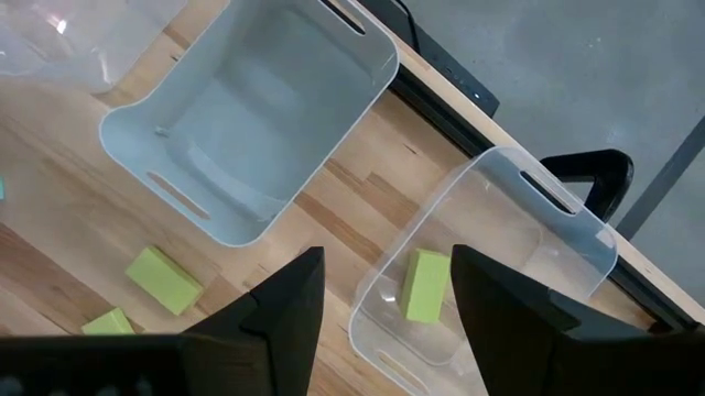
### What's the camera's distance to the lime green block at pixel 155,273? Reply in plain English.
It's roughly 12.7 inches from the lens.

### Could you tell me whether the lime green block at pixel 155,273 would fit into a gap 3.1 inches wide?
yes

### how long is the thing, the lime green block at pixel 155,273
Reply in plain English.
2.5 inches, roughly.

